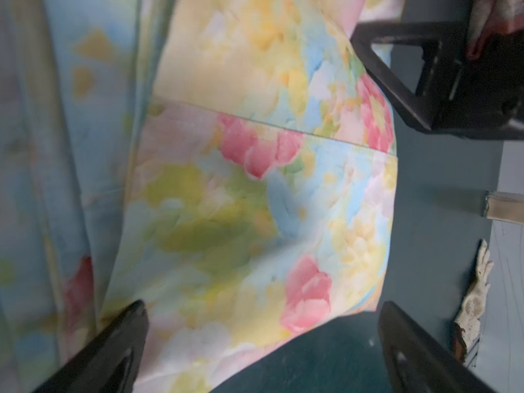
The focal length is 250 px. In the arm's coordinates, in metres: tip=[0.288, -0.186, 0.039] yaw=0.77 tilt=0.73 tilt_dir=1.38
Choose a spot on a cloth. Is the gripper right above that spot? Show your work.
Cloth: at (187, 180)
Where the gripper would land: (240, 304)
Offset right in the image ≈ -0.021 m
Offset up in the image ≈ 0.050 m
Image right, in the arm's axes = (cos(yaw), sin(yaw)) = (cos(0.77), sin(0.77)) = (0.718, 0.696)
Image up, in the arm's axes = (-sin(yaw), cos(yaw)) = (-0.696, 0.718)
Move = offset right × image right + offset up × image up = -0.021 × (0.718, 0.696) + 0.050 × (-0.696, 0.718) = (-0.050, 0.021) m
Target = tip + move = (0.288, -0.186) + (-0.050, 0.021) = (0.238, -0.165) m
Length of the move = √((-0.050)² + 0.021²) = 0.054 m
Lined up (within 0.02 m)? 0.054 ≥ 0.02, so no
